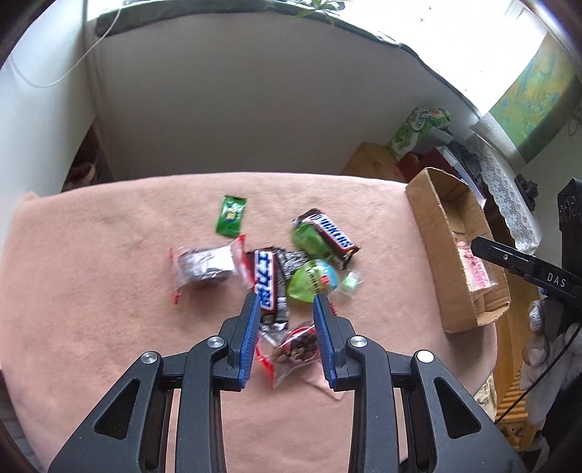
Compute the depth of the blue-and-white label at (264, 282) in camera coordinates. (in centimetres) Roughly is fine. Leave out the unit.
20
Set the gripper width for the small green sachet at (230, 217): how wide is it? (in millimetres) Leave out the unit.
24
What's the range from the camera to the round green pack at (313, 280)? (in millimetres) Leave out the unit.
209
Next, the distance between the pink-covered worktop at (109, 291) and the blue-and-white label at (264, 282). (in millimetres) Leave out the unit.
156
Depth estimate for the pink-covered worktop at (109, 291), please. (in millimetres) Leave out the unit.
163
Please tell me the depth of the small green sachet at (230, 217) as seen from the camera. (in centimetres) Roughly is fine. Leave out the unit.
23
